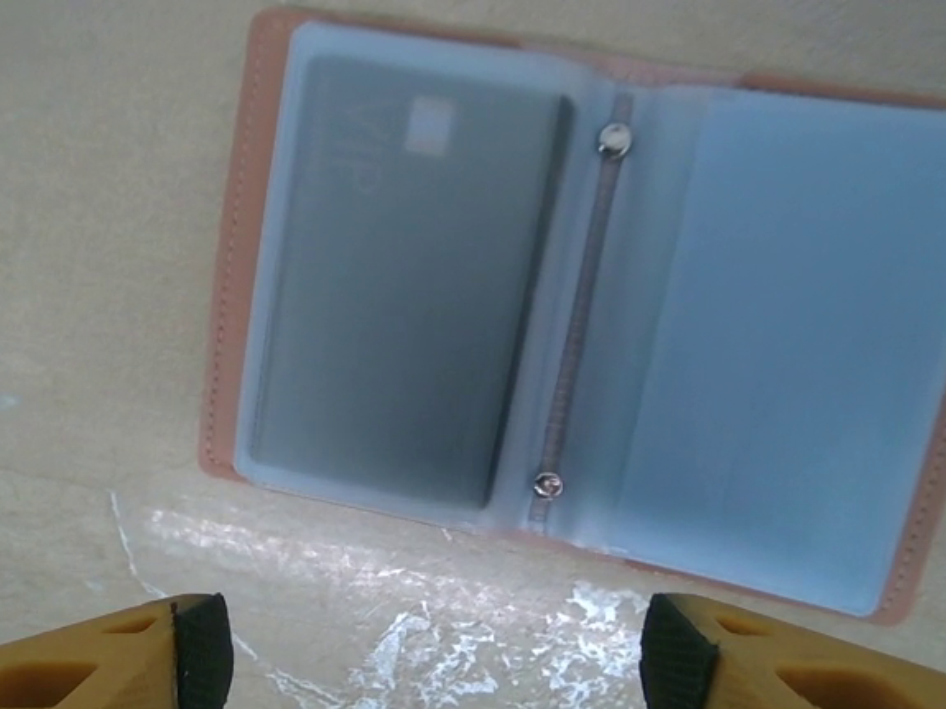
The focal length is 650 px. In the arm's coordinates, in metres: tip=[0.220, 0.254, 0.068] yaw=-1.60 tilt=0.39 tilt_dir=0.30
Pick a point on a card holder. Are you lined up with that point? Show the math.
Card holder: at (494, 321)
Going straight down, the gripper lands at: (465, 526)
Gap right in the picture ≈ 0.006 m
Gap up in the picture ≈ 0.044 m
Picture right, in the arm's axes = (cos(yaw), sin(yaw)) = (cos(-1.60), sin(-1.60)) = (-0.029, -1.000)
Picture up, in the arm's axes = (-sin(yaw), cos(yaw)) = (1.000, -0.029)
Move = gap right × picture right + gap up × picture up = 0.006 × (-0.029, -1.000) + 0.044 × (1.000, -0.029) = (0.044, -0.007) m
Goal = tip + move = (0.220, 0.254) + (0.044, -0.007) = (0.264, 0.247) m
Length of the move = √(0.044² + (-0.007)²) = 0.045 m
Lined up (within 0.02 m)? 0.045 ≥ 0.02, so no
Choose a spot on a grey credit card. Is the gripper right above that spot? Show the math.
Grey credit card: at (425, 173)
Going straight down, the gripper lands at: (465, 526)
Gap right in the picture ≈ -0.008 m
Gap up in the picture ≈ 0.074 m
Picture right, in the arm's axes = (cos(yaw), sin(yaw)) = (cos(-1.60), sin(-1.60)) = (-0.029, -1.000)
Picture up, in the arm's axes = (-sin(yaw), cos(yaw)) = (1.000, -0.029)
Move = gap right × picture right + gap up × picture up = -0.008 × (-0.029, -1.000) + 0.074 × (1.000, -0.029) = (0.074, 0.006) m
Goal = tip + move = (0.220, 0.254) + (0.074, 0.006) = (0.294, 0.260) m
Length of the move = √(0.074² + 0.006²) = 0.074 m
Lined up (within 0.02 m)? 0.074 ≥ 0.02, so no
